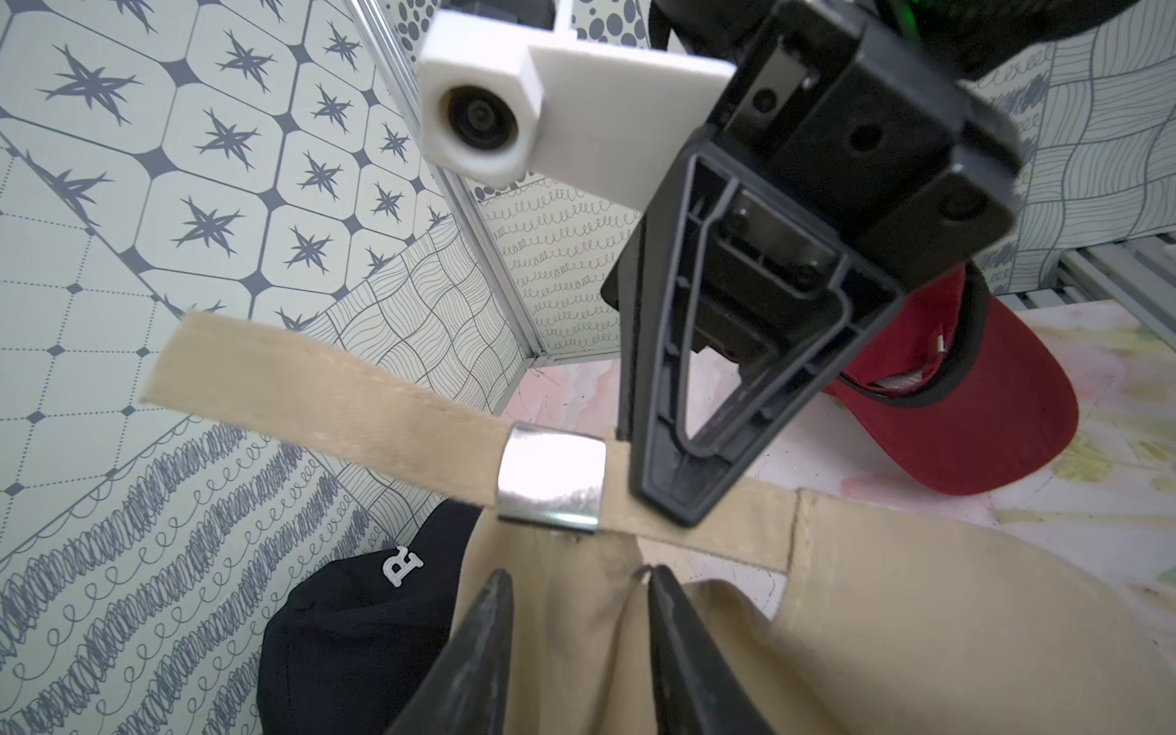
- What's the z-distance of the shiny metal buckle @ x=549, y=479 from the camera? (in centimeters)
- Looks like 8.3 centimeters.
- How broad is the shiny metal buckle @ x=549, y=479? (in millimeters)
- I'd estimate 21 millimeters.
